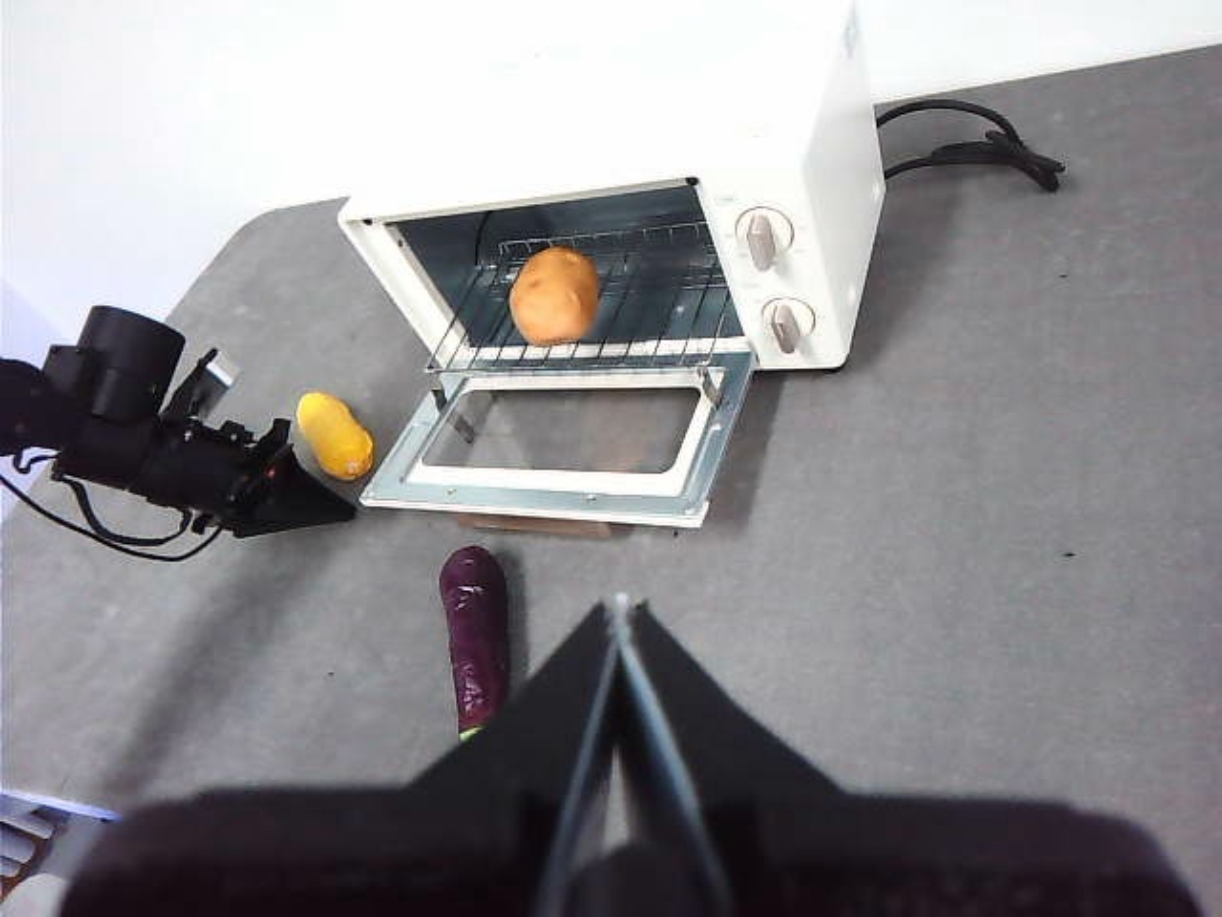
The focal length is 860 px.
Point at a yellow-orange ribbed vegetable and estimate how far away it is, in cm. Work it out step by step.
Pixel: (338, 432)
Opposite edges: (311, 453), (356, 418)
Span in the image = √((356 - 311)² + (453 - 418)²) = 57 px
Physical span ≈ 5.0 cm
Depth = focal length · physical span / span in the image = 860 · 5.0 / 57 = 75.4 cm
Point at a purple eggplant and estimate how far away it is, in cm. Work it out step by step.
Pixel: (474, 612)
Opposite edges: (450, 644), (511, 636)
Span in the image = √((511 - 450)² + (644 - 636)²) = 62 px
Physical span ≈ 4.3 cm
Depth = focal length · physical span / span in the image = 860 · 4.3 / 62 = 59.6 cm
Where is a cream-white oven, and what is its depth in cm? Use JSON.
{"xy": [650, 94], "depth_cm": 59.9}
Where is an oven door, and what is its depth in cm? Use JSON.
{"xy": [571, 447], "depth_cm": 70.6}
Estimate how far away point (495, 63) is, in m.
0.725
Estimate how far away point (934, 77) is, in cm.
83.5
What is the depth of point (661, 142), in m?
0.554
